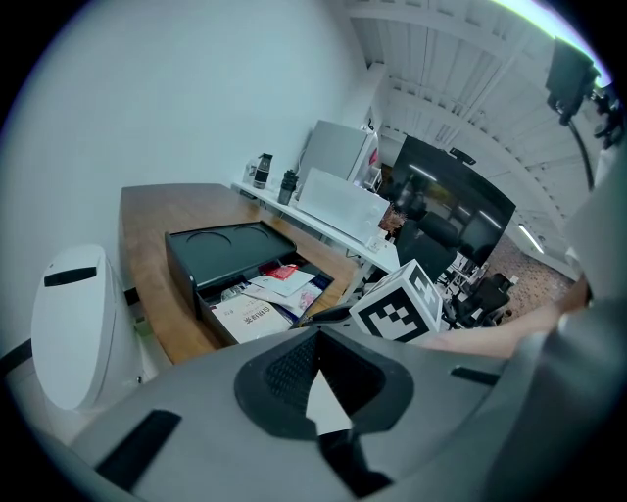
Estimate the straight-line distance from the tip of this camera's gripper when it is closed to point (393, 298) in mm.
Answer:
65

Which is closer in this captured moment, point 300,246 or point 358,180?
point 300,246

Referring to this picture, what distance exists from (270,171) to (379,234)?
1.011 meters

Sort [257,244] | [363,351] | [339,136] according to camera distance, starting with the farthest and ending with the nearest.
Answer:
[339,136], [257,244], [363,351]

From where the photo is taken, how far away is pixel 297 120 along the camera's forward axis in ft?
3.240

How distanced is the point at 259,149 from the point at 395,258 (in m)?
1.183

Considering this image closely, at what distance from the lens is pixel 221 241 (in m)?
0.260

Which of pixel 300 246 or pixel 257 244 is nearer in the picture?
pixel 257 244

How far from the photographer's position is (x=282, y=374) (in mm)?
60

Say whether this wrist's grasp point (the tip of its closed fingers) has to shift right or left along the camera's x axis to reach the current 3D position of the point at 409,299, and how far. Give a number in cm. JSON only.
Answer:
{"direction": "right", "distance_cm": 7.5}

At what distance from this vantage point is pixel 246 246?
0.281m

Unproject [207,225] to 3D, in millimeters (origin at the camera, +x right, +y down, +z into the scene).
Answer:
(-346, -89, 407)

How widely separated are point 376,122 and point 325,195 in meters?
2.238

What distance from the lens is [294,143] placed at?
1.138 metres

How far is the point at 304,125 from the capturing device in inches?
42.63

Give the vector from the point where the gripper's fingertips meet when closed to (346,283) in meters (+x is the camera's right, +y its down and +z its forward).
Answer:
(0.083, 0.040, 0.330)

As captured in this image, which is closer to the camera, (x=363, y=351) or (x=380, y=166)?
(x=363, y=351)

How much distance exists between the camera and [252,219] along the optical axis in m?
0.571

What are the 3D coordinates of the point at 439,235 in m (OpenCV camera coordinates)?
(0.905, -0.127, 0.909)

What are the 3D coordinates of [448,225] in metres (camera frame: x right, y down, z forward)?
(0.962, -0.198, 0.867)

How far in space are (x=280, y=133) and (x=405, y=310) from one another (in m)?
1.347

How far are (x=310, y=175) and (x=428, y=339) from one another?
81.2cm

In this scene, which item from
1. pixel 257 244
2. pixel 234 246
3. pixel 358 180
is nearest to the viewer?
pixel 234 246

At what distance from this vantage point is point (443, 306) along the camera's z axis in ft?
2.575

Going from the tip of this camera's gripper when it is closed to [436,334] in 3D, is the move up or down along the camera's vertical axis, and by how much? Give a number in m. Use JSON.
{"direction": "down", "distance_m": 0.021}

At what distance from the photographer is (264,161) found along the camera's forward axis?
0.869m

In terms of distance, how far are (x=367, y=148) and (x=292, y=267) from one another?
118.5 cm
